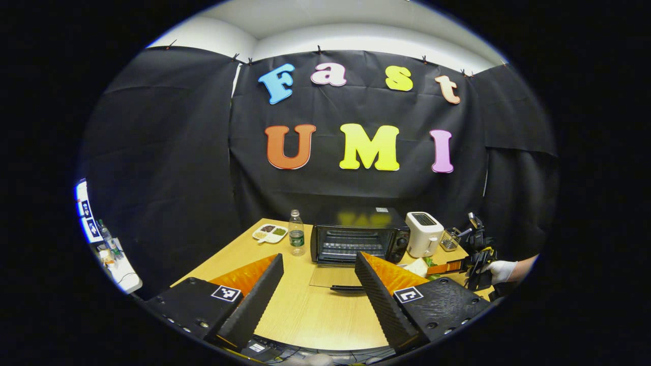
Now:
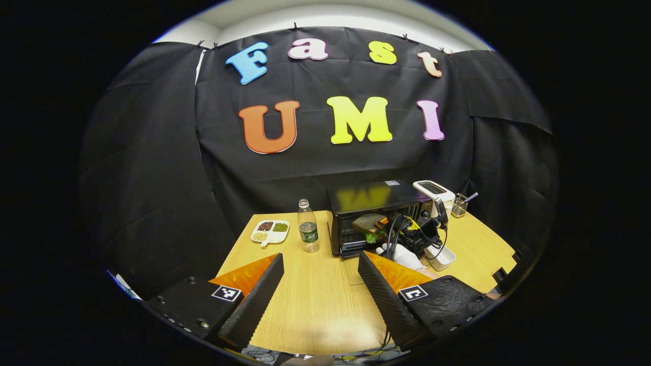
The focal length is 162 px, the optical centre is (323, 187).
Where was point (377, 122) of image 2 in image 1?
[385, 152]
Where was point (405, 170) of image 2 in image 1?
[408, 201]
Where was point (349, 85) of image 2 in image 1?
[363, 113]
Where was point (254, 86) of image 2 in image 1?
[280, 106]
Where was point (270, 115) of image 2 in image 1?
[290, 135]
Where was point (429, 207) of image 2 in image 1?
[406, 235]
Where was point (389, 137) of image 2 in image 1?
[396, 167]
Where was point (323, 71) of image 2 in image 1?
[340, 98]
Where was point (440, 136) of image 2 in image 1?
[449, 169]
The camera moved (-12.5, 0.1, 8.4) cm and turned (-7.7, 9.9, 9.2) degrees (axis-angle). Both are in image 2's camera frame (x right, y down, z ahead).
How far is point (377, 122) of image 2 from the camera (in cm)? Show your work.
Match in image 1: (385, 152)
Lens distortion: too large to triangulate
Depth ~ 73.5 cm
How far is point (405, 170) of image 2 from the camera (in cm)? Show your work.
Match in image 1: (408, 201)
Lens distortion: too large to triangulate
Depth ~ 81.4 cm
